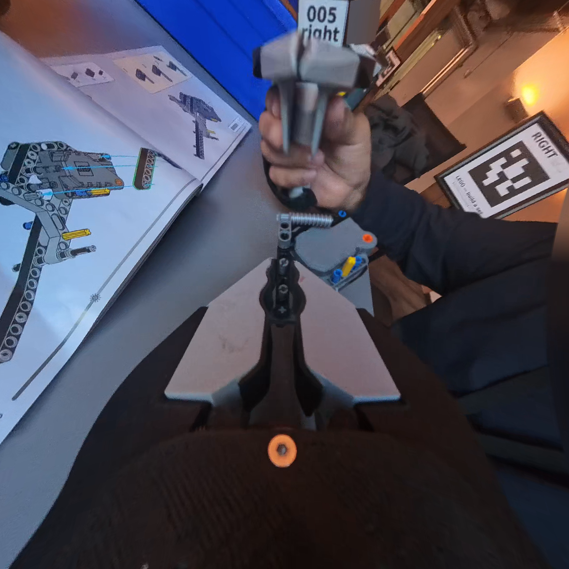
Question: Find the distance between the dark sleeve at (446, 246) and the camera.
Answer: ~35.1 centimeters

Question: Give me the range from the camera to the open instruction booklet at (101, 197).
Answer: ~12.6 centimeters

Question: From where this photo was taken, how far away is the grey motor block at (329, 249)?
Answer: ~14.7 centimeters

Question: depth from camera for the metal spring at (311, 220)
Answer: ~14.5 centimeters

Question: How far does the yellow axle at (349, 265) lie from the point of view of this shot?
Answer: ~14.0 centimeters

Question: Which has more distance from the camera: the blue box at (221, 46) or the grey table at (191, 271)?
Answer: the blue box

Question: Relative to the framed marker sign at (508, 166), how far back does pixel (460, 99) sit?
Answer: ~395.6 centimeters

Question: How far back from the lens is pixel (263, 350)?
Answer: ~7.7 centimeters

